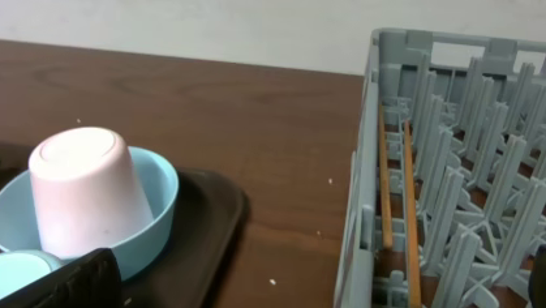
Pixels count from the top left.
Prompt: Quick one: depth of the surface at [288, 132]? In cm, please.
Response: 47.1 centimetres

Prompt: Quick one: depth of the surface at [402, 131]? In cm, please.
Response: 44.7 centimetres

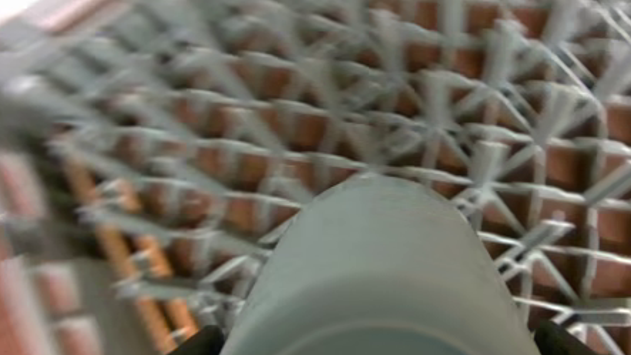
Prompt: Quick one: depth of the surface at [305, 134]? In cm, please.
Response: 36.1 centimetres

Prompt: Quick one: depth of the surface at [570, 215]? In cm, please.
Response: 29.6 centimetres

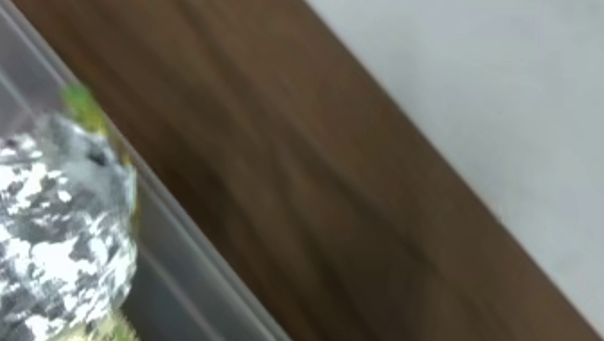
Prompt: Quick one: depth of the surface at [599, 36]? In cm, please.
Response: 27.9 centimetres

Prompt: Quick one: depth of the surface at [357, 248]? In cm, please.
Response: 32.5 centimetres

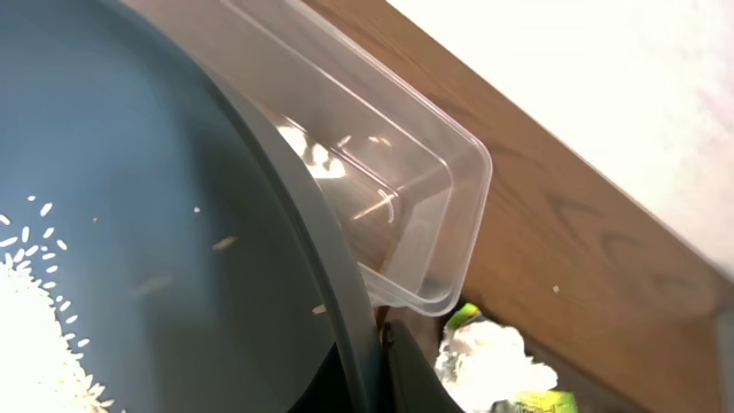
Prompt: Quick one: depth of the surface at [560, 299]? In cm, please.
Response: 39.6 centimetres

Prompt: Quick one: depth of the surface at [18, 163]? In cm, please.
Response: 14.1 centimetres

